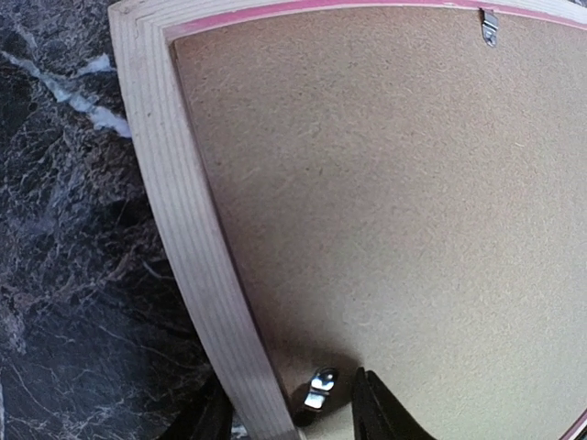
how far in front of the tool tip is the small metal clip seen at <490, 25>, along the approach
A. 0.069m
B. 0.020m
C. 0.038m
A. 0.069m

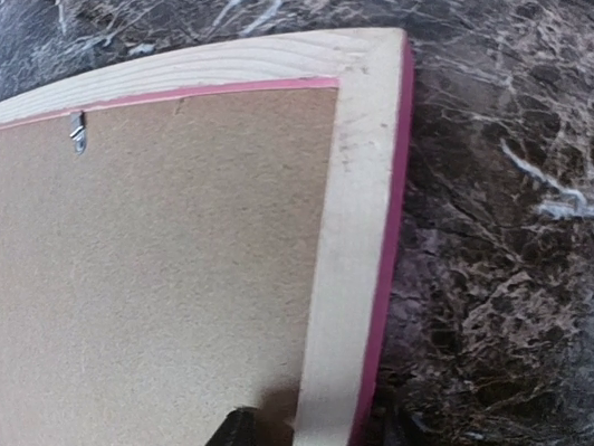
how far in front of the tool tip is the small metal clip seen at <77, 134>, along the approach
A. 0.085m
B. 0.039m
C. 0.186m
A. 0.085m

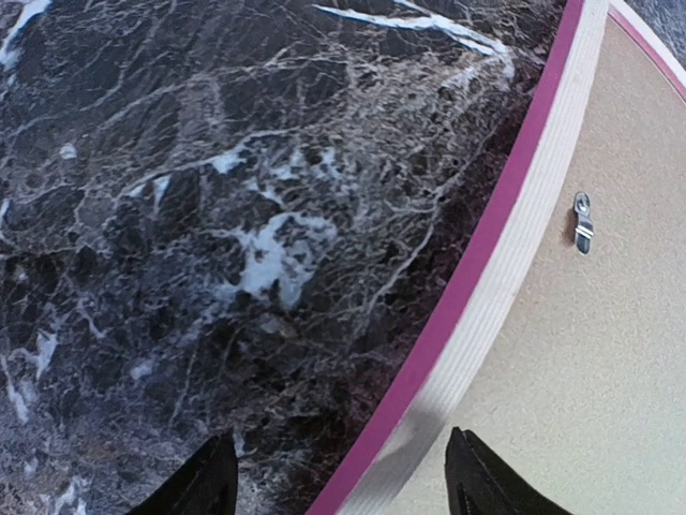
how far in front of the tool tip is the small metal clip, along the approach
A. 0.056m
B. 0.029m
A. 0.056m

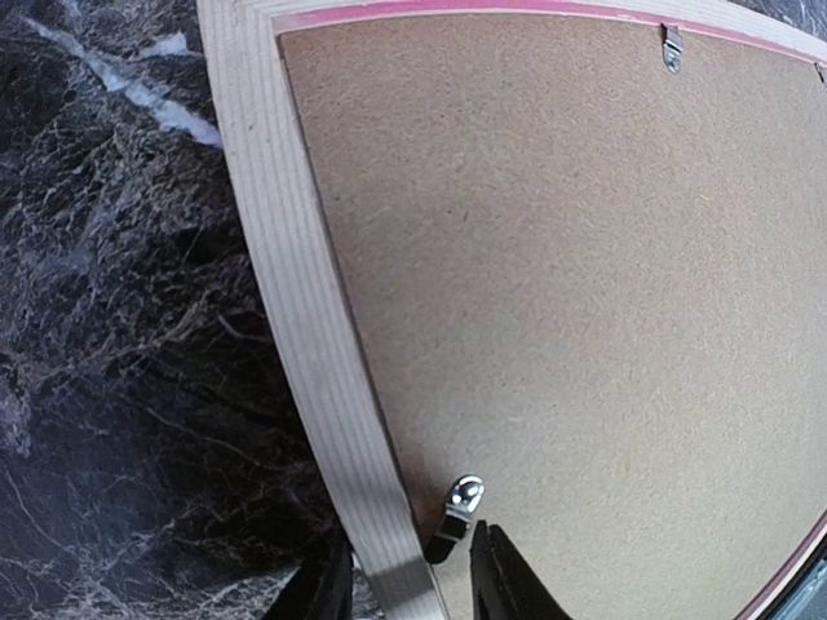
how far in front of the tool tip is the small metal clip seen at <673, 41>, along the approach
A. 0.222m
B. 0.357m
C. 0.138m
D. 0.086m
D. 0.086m

